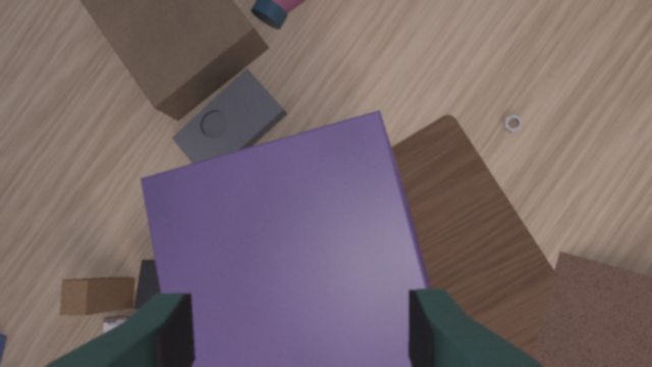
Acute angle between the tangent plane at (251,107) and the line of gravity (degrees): 90 degrees
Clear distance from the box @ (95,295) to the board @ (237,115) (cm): 10.9cm
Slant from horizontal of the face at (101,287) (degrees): 90 degrees
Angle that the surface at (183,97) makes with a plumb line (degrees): 0 degrees
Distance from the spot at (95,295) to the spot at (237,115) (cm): 18.7cm
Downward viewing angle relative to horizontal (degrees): 77 degrees
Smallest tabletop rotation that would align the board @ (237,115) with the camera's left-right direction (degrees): 41 degrees
